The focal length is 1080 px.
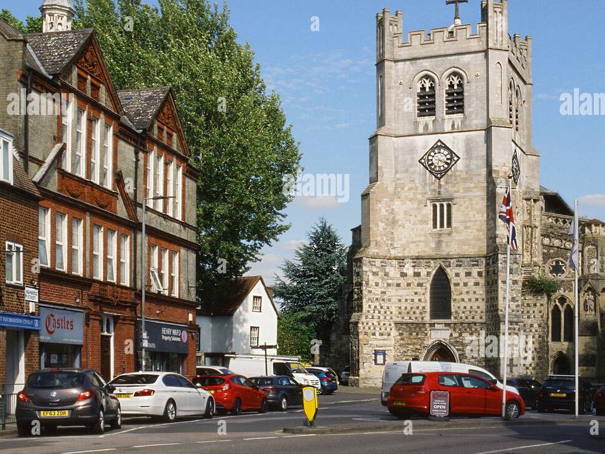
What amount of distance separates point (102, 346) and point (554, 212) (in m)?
49.2

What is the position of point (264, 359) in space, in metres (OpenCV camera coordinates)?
(-2.23, 7.66, 62.53)

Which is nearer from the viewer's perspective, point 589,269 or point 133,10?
point 133,10

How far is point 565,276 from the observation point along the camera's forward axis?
7177cm

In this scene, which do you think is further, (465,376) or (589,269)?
(589,269)

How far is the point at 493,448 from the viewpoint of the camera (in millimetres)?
19536

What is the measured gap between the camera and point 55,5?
5229 cm

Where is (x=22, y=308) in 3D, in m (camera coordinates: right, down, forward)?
(-8.16, 2.38, 31.44)

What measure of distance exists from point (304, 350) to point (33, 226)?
1841 inches

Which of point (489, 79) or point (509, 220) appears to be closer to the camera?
point (509, 220)

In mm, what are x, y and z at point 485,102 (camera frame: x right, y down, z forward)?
(11296, -7696, 66220)

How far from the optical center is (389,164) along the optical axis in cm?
6740

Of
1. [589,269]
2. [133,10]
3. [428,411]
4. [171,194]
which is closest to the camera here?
[428,411]

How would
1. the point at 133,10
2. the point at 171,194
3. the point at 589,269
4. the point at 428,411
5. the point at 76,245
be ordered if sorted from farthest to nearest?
1. the point at 589,269
2. the point at 133,10
3. the point at 171,194
4. the point at 76,245
5. the point at 428,411

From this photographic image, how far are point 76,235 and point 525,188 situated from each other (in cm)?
4090

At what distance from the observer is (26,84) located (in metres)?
33.0

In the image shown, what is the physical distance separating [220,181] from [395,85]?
2025cm

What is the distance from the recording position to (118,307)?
39.1 m

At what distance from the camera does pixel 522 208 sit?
2692 inches

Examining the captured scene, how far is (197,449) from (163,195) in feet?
85.9

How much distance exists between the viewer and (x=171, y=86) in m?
50.0

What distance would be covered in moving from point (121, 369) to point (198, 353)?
816 inches

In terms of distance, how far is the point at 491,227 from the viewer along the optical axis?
212 ft
